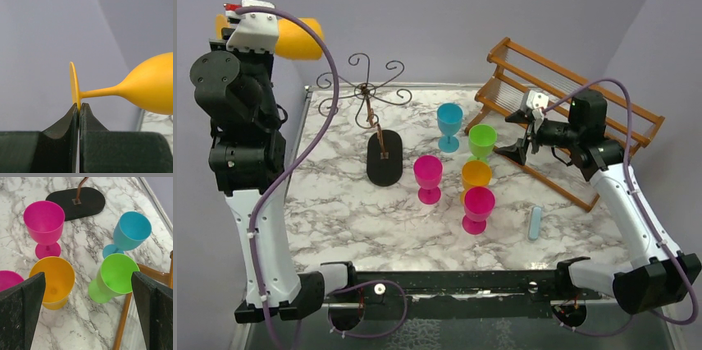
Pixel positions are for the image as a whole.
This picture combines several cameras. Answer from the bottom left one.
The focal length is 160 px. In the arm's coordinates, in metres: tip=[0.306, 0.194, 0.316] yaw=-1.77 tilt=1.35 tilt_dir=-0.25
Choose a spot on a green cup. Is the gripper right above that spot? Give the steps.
Green cup: at (115, 274)
Going straight down, the gripper lands at: (66, 311)
Offset right in the picture ≈ 0.107 m
Offset up in the picture ≈ 0.077 m
Picture right, in the arm's axes = (cos(yaw), sin(yaw)) = (cos(-1.77), sin(-1.77)) = (-0.198, -0.980)
Picture up, in the arm's axes = (-sin(yaw), cos(yaw)) = (0.980, -0.198)
Move = offset right × picture right + offset up × picture up = 0.107 × (-0.198, -0.980) + 0.077 × (0.980, -0.198) = (0.054, -0.120) m
Target = tip + move = (0.306, 0.194) + (0.054, -0.120) = (0.360, 0.074) m
Length of the move = √(0.054² + (-0.120)²) = 0.132 m
Lined up (within 0.02 m)? 0.132 ≥ 0.02, so no
